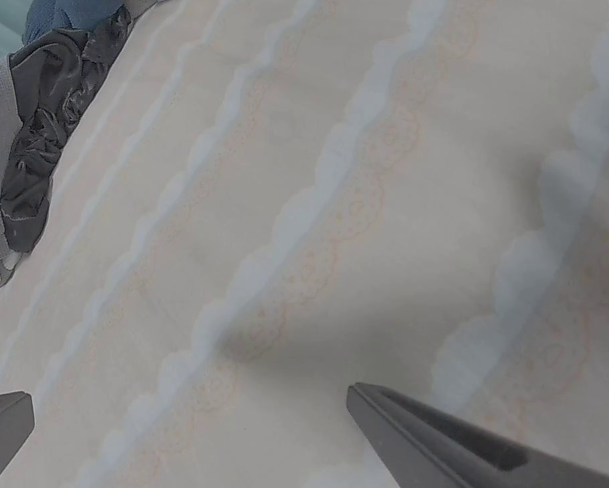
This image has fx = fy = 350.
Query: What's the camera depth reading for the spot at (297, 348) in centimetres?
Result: about 12.1 centimetres
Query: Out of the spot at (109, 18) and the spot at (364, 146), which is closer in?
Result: the spot at (364, 146)
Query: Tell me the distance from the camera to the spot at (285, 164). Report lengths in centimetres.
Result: about 14.8 centimetres
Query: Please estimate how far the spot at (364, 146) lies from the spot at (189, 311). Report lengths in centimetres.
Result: about 10.0 centimetres
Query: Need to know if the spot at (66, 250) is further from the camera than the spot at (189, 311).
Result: yes
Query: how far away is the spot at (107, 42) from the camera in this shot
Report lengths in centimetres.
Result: about 28.5 centimetres
